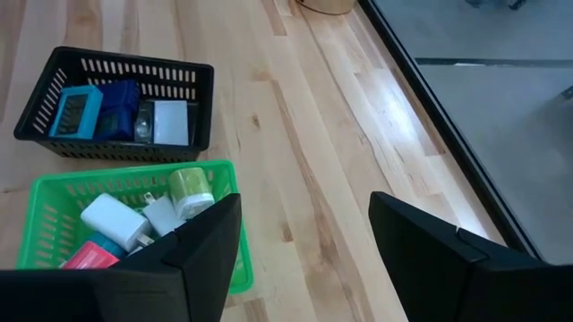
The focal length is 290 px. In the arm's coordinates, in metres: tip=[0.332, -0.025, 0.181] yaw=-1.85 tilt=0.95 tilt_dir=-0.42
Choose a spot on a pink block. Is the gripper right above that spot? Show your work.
Pink block: pixel (89, 256)
Where the gripper would land: (257, 291)
Error right in the picture ≈ -0.129 m
Error up in the picture ≈ 0.012 m
Picture right, in the arm's axes = (cos(yaw), sin(yaw)) = (cos(-1.85), sin(-1.85)) = (-0.276, -0.961)
Picture up, in the arm's axes = (-sin(yaw), cos(yaw)) = (0.961, -0.276)
Move = error right × picture right + error up × picture up = -0.129 × (-0.276, -0.961) + 0.012 × (0.961, -0.276) = (0.047, 0.121) m
New position = tip + move = (0.332, -0.025) + (0.047, 0.121) = (0.379, 0.096) m
Length of the move = √(0.047² + 0.121²) = 0.130 m
Lined up (within 0.02 m)? 0.130 ≥ 0.02, so no
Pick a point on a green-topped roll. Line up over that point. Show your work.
Green-topped roll: pixel (191, 187)
Where the gripper would land: (257, 291)
Error right in the picture ≈ -0.065 m
Error up in the picture ≈ 0.067 m
Picture right, in the arm's axes = (cos(yaw), sin(yaw)) = (cos(-1.85), sin(-1.85)) = (-0.276, -0.961)
Picture up, in the arm's axes = (-sin(yaw), cos(yaw)) = (0.961, -0.276)
Move = error right × picture right + error up × picture up = -0.065 × (-0.276, -0.961) + 0.067 × (0.961, -0.276) = (0.082, 0.044) m
New position = tip + move = (0.332, -0.025) + (0.082, 0.044) = (0.414, 0.019) m
Length of the move = √(0.082² + 0.044²) = 0.093 m
Lined up to begin with (within 0.02 m)? 0.093 ≥ 0.02, so no
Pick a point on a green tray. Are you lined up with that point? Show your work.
Green tray: pixel (54, 201)
Where the gripper would land: (257, 291)
Error right in the picture ≈ -0.171 m
Error up in the picture ≈ 0.053 m
Picture right, in the arm's axes = (cos(yaw), sin(yaw)) = (cos(-1.85), sin(-1.85)) = (-0.276, -0.961)
Picture up, in the arm's axes = (-sin(yaw), cos(yaw)) = (0.961, -0.276)
Move = error right × picture right + error up × picture up = -0.171 × (-0.276, -0.961) + 0.053 × (0.961, -0.276) = (0.098, 0.150) m
New position = tip + move = (0.332, -0.025) + (0.098, 0.150) = (0.430, 0.125) m
Length of the move = √(0.098² + 0.150²) = 0.179 m
Lined up (within 0.02 m)? 0.179 ≥ 0.02, so no
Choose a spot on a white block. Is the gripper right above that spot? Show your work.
White block: pixel (170, 121)
Where the gripper would land: (257, 291)
Error right in the picture ≈ -0.106 m
Error up in the picture ≈ 0.164 m
Picture right, in the arm's axes = (cos(yaw), sin(yaw)) = (cos(-1.85), sin(-1.85)) = (-0.276, -0.961)
Picture up, in the arm's axes = (-sin(yaw), cos(yaw)) = (0.961, -0.276)
Move = error right × picture right + error up × picture up = -0.106 × (-0.276, -0.961) + 0.164 × (0.961, -0.276) = (0.187, 0.057) m
New position = tip + move = (0.332, -0.025) + (0.187, 0.057) = (0.519, 0.032) m
Length of the move = √(0.187² + 0.057²) = 0.195 m
Lined up (within 0.02 m)? 0.195 ≥ 0.02, so no
